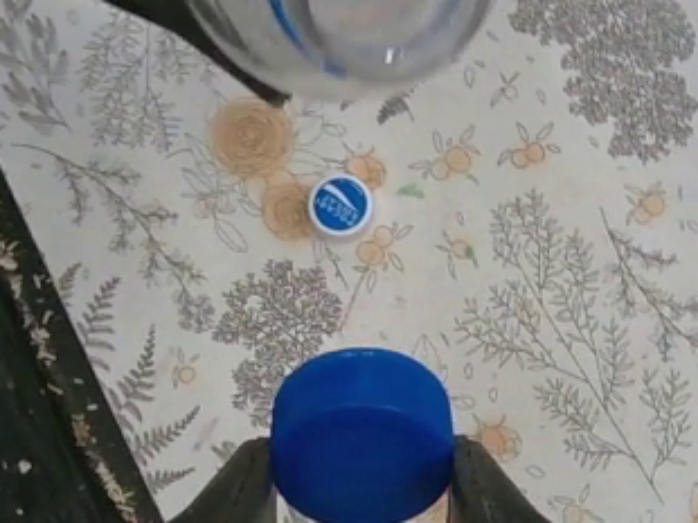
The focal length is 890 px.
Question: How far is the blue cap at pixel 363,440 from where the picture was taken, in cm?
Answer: I'd estimate 13.2 cm.

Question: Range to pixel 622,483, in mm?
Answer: Around 391 mm.

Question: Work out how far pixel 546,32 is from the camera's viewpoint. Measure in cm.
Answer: 43.5 cm from the camera.

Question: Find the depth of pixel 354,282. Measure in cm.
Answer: 41.4 cm.

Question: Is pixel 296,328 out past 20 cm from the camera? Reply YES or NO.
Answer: YES

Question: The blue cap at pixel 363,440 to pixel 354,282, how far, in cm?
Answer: Roughly 28.2 cm in a straight line.

